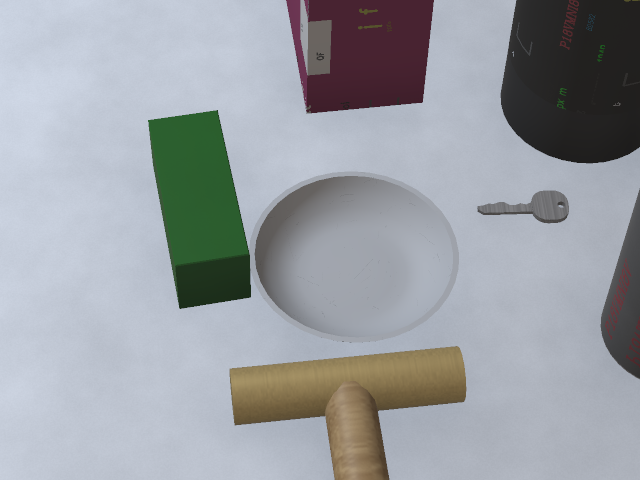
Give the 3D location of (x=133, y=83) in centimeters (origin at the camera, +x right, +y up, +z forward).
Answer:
(-10.5, 8.8, 86.0)

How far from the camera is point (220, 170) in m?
0.78

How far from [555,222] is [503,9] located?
157 millimetres

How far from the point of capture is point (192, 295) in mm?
763

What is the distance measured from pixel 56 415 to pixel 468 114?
28.4 centimetres

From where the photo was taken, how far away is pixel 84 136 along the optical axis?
0.84 meters

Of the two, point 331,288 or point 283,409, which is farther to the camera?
point 331,288

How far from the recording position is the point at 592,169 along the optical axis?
82.9 cm

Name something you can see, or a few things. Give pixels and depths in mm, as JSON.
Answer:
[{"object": "block", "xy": [200, 209], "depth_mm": 760}, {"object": "key", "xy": [537, 207], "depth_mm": 809}]

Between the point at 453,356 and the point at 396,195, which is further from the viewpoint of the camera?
the point at 396,195

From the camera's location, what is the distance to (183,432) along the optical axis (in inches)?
28.72

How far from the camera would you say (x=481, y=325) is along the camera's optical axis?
76.8 cm

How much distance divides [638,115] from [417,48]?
122mm

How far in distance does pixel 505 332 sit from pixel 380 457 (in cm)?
10.7

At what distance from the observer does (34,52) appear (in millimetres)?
872

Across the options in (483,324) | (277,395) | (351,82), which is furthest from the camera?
(351,82)

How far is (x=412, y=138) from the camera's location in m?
0.84

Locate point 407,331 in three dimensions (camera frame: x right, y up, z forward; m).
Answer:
(0.042, -0.044, 0.740)
